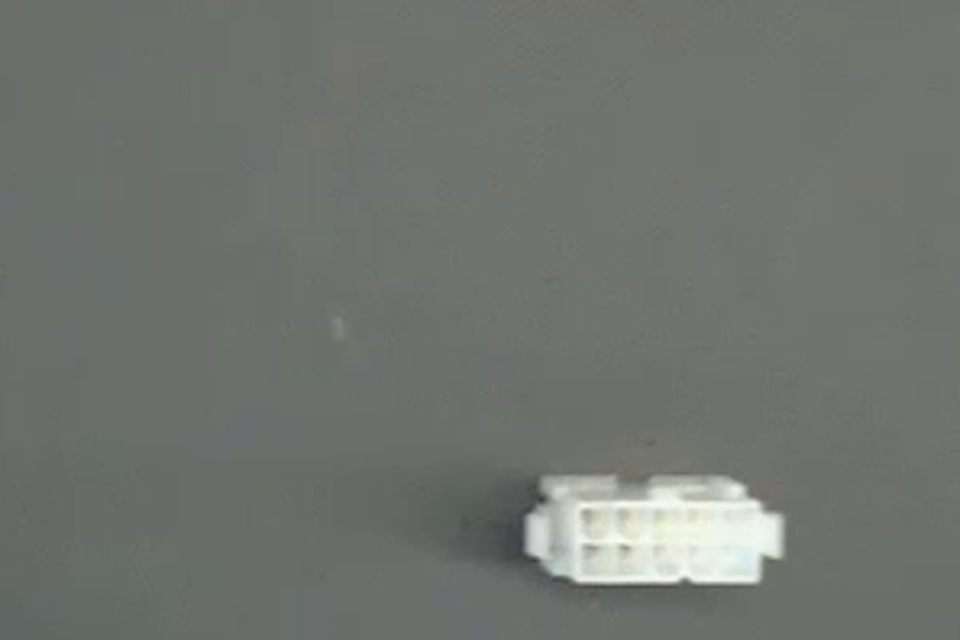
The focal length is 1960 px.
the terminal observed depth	24 cm
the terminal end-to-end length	3 cm
